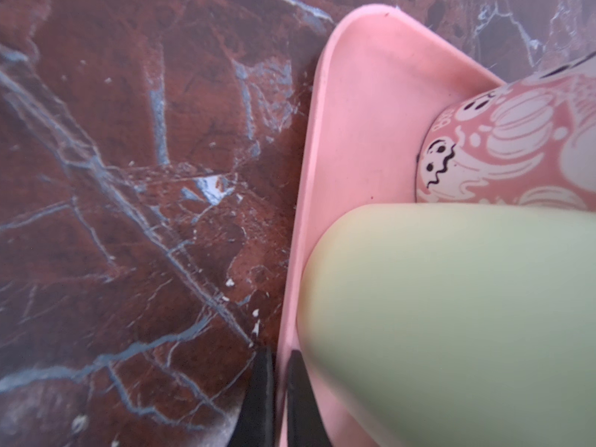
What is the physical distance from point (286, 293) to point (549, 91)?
0.378 ft

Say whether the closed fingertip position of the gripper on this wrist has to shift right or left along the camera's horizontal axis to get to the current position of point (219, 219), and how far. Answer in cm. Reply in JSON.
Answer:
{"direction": "left", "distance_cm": 2.3}

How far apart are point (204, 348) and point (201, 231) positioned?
0.04 metres

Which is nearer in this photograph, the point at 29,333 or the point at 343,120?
the point at 29,333

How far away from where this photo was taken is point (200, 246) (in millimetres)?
87

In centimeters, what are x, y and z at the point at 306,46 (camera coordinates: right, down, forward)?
(0.3, -6.8, 10.3)

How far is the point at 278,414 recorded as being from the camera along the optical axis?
8.6 cm

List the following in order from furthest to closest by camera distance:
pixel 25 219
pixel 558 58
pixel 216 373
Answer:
1. pixel 558 58
2. pixel 216 373
3. pixel 25 219

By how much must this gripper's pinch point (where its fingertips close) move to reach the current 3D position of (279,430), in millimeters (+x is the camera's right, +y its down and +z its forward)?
(-1, 16, -8)

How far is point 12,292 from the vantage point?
0.215 feet

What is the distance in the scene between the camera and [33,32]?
2.58 inches

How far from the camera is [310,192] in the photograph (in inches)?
3.72

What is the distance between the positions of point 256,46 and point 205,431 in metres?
0.13

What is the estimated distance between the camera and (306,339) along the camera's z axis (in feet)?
0.31

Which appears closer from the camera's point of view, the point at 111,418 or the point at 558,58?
the point at 111,418

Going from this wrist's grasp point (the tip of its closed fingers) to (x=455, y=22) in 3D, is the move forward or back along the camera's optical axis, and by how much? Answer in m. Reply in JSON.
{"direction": "forward", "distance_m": 0.049}

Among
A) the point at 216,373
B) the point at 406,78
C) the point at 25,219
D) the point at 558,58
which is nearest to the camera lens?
the point at 25,219

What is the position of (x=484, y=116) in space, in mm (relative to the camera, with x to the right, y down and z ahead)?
(78, -42, 108)

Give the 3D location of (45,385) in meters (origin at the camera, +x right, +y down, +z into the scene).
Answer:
(-0.074, 0.044, 0.069)

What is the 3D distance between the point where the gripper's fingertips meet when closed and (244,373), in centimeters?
1.6

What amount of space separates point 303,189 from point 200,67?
5.3 centimetres

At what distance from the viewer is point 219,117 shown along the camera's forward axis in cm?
8.8

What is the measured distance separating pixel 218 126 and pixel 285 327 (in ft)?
0.24

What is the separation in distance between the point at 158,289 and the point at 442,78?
0.514ft

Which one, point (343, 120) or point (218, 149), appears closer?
point (218, 149)

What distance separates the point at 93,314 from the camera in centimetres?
7.4

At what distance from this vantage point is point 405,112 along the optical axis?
0.409ft
